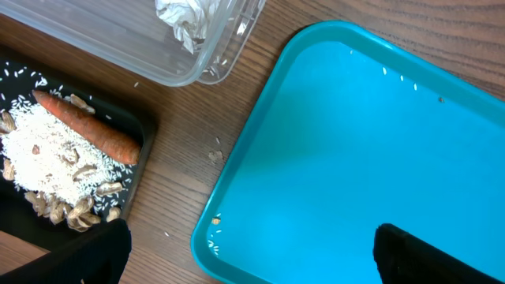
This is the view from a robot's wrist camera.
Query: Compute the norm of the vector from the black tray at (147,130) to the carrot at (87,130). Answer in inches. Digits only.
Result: 2.3
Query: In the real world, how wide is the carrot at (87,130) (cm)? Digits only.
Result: 2.4
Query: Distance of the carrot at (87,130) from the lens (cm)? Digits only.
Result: 25.4
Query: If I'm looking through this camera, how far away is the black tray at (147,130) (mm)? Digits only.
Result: 260
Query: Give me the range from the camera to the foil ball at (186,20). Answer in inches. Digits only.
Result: 7.8
